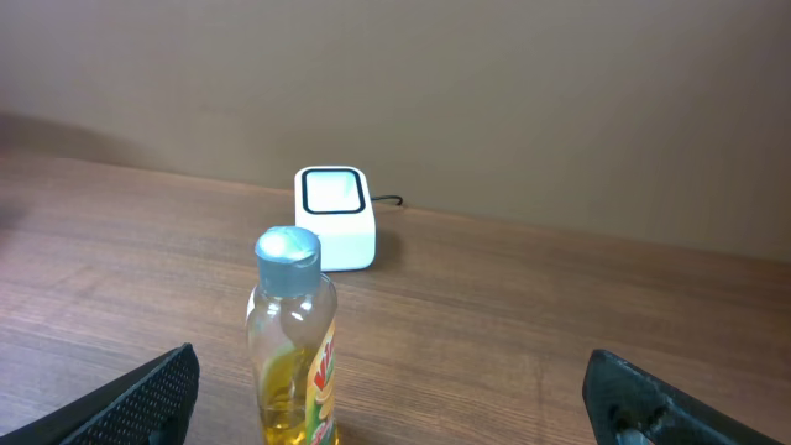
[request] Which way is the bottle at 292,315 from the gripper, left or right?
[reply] left
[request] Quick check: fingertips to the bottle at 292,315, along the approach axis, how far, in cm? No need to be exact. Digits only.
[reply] 9
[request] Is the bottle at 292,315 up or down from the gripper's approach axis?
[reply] down
